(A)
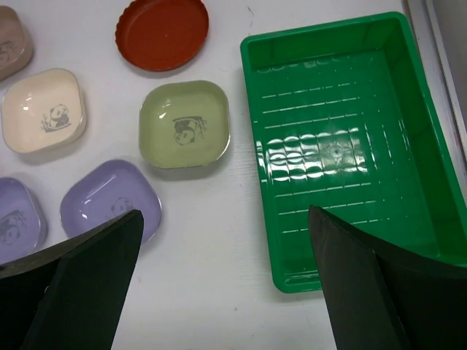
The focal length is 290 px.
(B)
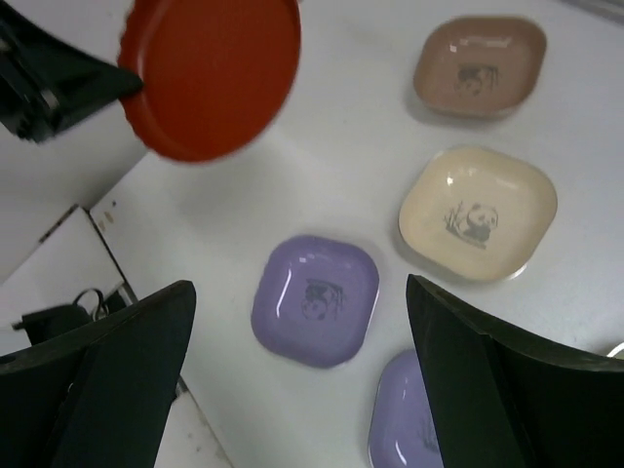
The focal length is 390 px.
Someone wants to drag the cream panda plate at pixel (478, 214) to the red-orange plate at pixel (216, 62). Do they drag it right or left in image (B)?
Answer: left
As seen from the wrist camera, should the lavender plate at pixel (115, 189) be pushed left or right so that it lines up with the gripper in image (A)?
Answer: right
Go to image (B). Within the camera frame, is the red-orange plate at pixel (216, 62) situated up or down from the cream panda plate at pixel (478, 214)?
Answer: up
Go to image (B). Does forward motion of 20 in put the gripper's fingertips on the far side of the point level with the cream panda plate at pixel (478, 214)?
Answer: yep
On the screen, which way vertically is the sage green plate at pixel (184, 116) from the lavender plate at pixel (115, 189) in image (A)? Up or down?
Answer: up
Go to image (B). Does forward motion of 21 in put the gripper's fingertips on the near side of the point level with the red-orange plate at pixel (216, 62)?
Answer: nope
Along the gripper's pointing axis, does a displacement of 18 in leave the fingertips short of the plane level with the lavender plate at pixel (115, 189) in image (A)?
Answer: nope
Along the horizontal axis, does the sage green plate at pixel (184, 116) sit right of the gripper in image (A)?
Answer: nope
